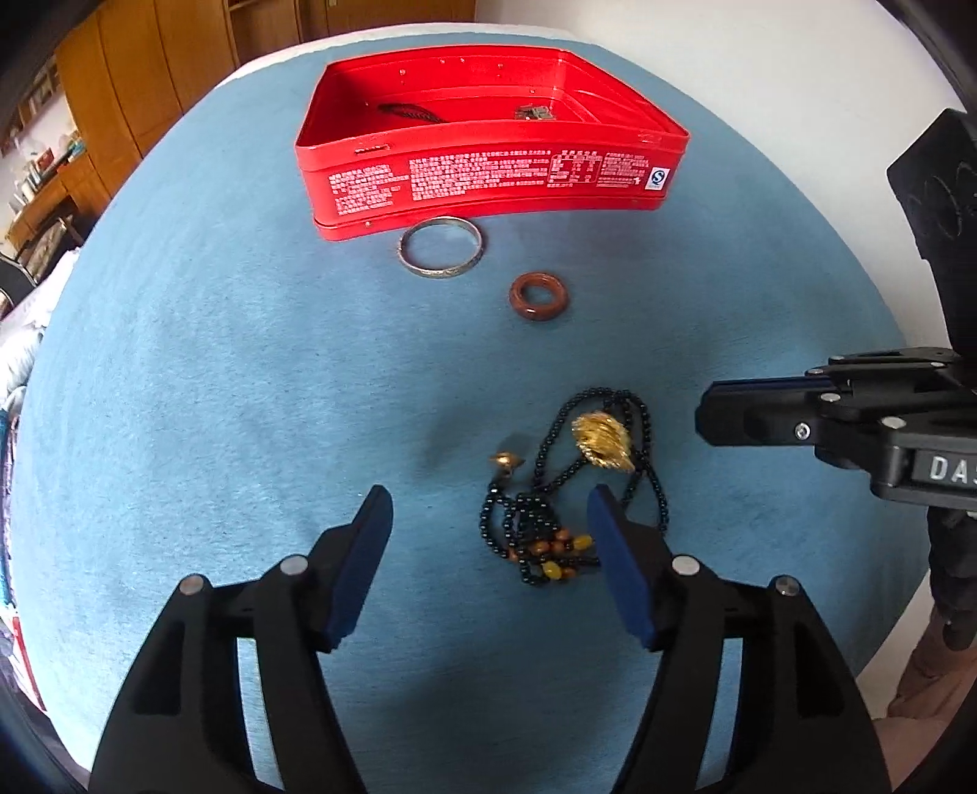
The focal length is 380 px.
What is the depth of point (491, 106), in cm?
29.7
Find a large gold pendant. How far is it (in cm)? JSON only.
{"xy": [602, 441], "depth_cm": 14.8}
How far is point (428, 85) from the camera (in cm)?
28.2
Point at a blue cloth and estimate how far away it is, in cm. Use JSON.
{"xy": [214, 397], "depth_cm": 15.2}
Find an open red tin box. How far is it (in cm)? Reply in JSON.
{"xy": [489, 178], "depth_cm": 18.9}
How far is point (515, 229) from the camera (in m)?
0.21
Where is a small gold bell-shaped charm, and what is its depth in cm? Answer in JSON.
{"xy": [507, 462], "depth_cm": 14.6}
